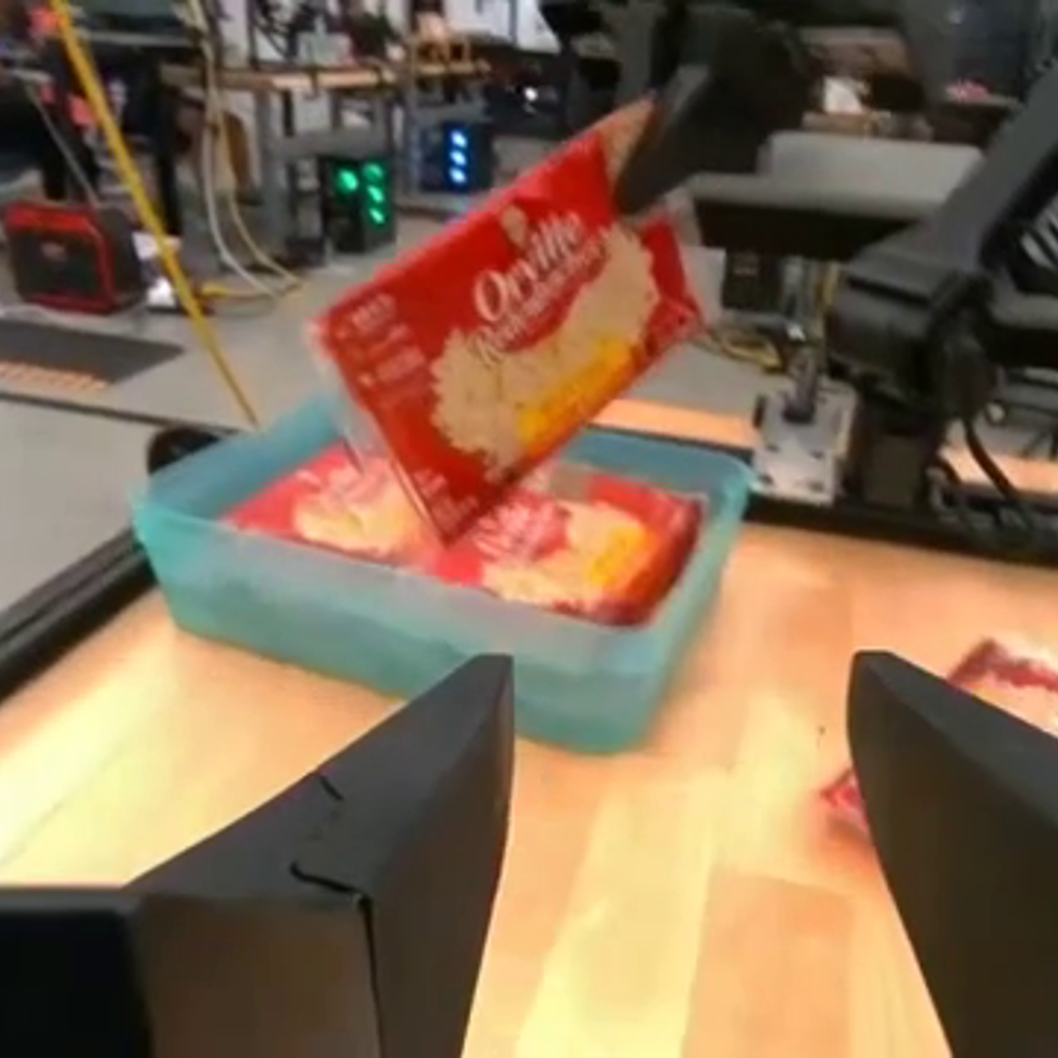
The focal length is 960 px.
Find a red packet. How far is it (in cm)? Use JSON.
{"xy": [498, 336], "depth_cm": 34.2}
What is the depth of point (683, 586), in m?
0.39
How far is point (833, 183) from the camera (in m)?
0.88
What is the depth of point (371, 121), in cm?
477.1
